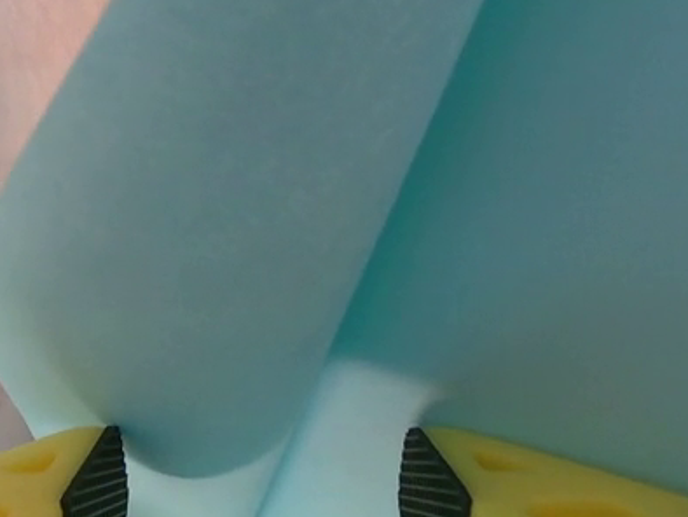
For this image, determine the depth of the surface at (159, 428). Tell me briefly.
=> The estimated depth of the surface at (159, 428) from the camera is 9.0 centimeters.
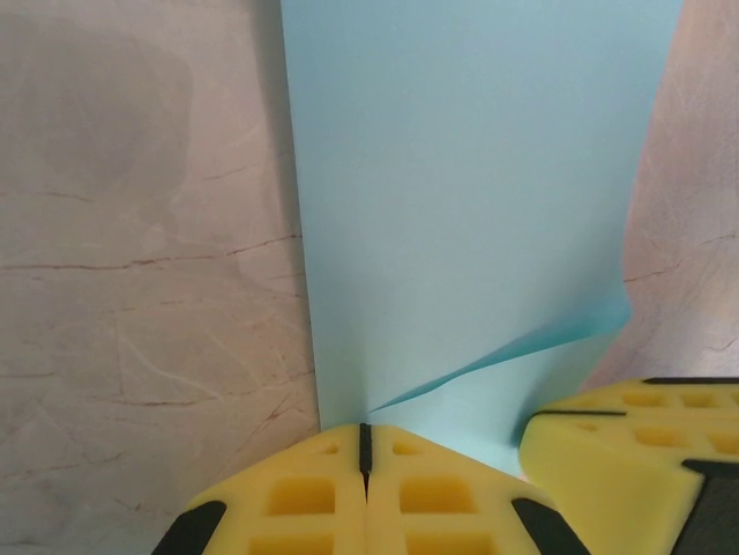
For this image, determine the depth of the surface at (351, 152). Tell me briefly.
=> The estimated depth of the surface at (351, 152) from the camera is 7.6 centimeters.
